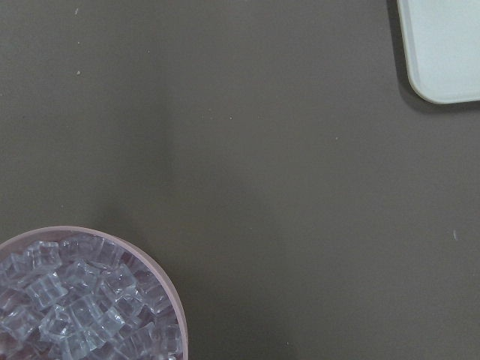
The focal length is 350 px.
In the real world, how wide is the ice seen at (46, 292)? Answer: about 2.7 cm
